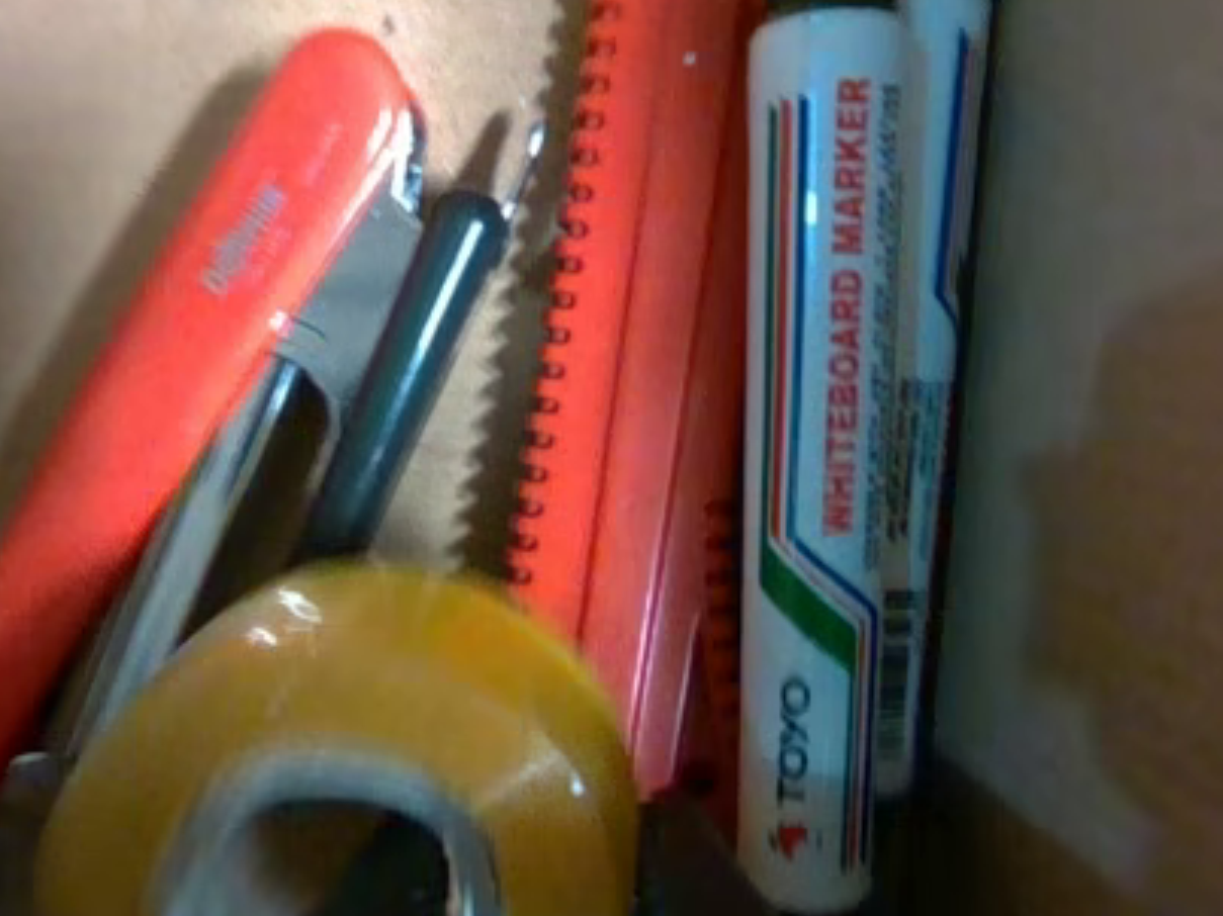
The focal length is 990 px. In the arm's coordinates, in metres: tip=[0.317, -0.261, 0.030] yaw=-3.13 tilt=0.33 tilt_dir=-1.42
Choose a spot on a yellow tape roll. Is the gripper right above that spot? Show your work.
Yellow tape roll: pixel (374, 693)
Going straight down, the gripper lands at: (519, 849)
Offset right in the image ≈ -0.012 m
Offset up in the image ≈ 0.018 m
Image right, in the arm's axes = (cos(yaw), sin(yaw)) = (cos(-3.13), sin(-3.13)) = (-1.000, -0.012)
Image up, in the arm's axes = (-sin(yaw), cos(yaw)) = (0.012, -1.000)
Move = offset right × image right + offset up × image up = -0.012 × (-1.000, -0.012) + 0.018 × (0.012, -1.000) = (0.012, -0.018) m
Target = tip + move = (0.317, -0.261) + (0.012, -0.018) = (0.329, -0.279) m
Length of the move = √(0.012² + (-0.018)²) = 0.022 m
Lined up (within 0.02 m)? 0.022 ≥ 0.02, so no
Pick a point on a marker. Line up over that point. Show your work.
Marker: pixel (939, 16)
Going straight down, the gripper lands at: (519, 849)
Offset right in the image ≈ 0.043 m
Offset up in the image ≈ 0.085 m
Image right, in the arm's axes = (cos(yaw), sin(yaw)) = (cos(-3.13), sin(-3.13)) = (-1.000, -0.012)
Image up, in the arm's axes = (-sin(yaw), cos(yaw)) = (0.012, -1.000)
Move = offset right × image right + offset up × image up = 0.043 × (-1.000, -0.012) + 0.085 × (0.012, -1.000) = (-0.042, -0.086) m
Target = tip + move = (0.317, -0.261) + (-0.042, -0.086) = (0.275, -0.347) m
Length of the move = √((-0.042)² + (-0.086)²) = 0.096 m
Lined up already (within 0.02 m)? 0.096 ≥ 0.02, so no
